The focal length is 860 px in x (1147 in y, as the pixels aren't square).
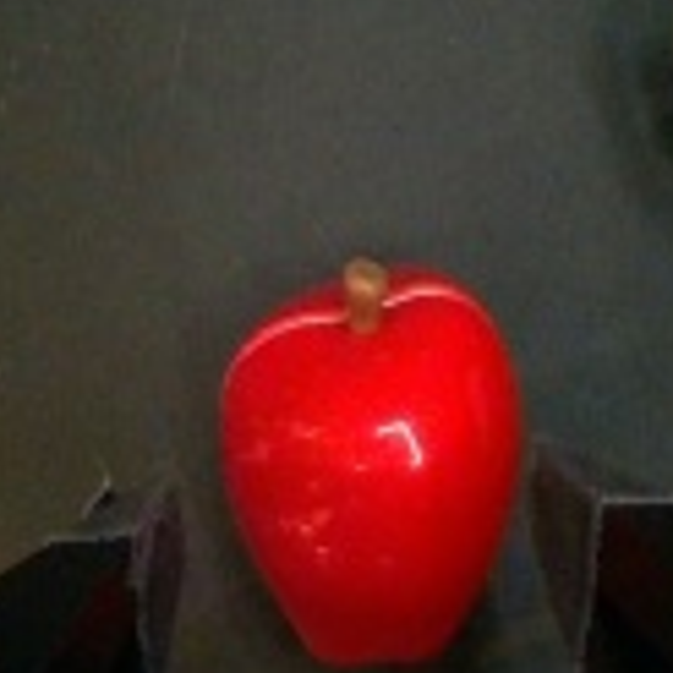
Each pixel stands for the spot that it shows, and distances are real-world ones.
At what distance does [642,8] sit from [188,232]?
0.101 m

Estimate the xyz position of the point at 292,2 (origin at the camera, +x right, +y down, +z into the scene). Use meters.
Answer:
(-0.009, -0.052, 0.182)

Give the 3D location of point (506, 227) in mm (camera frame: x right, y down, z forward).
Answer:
(35, -17, 180)

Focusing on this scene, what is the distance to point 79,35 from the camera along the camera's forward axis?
18.2 centimetres

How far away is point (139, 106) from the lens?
0.594 ft

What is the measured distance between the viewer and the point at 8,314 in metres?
0.180

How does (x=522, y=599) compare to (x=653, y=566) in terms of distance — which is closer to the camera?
(x=653, y=566)

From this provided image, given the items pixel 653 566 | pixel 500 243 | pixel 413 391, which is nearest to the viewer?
pixel 653 566

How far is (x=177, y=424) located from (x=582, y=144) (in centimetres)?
9.5

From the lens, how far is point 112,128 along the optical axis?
181 mm

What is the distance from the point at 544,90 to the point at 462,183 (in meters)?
0.022

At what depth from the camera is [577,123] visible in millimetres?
181

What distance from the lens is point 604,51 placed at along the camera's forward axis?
181mm

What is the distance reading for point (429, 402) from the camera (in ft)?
0.454

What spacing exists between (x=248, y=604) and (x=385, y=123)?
0.080 m

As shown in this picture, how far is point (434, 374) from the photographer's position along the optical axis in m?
0.140

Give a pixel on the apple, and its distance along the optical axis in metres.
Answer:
(369, 467), 0.136 metres

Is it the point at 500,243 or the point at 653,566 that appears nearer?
the point at 653,566
